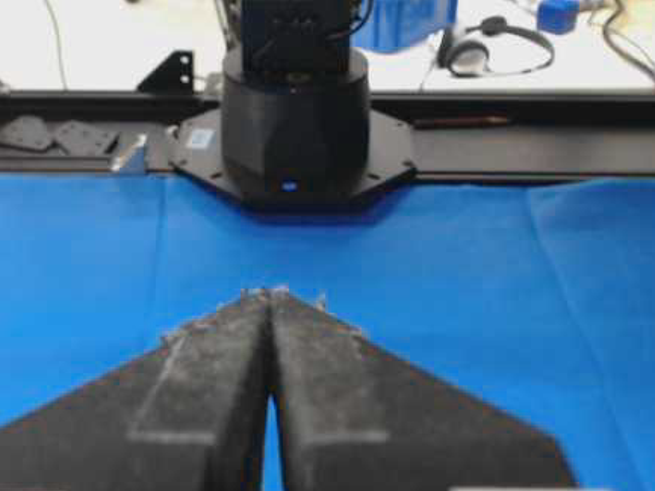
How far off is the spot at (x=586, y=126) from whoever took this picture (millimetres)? 967 millimetres
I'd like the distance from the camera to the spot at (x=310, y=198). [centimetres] 78.4 centimetres
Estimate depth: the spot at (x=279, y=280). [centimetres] 71.8 centimetres
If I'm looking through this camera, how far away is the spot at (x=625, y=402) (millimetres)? 604 millimetres
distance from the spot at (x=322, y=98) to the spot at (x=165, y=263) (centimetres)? 17.5 centimetres
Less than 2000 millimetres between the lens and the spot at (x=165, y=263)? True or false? true
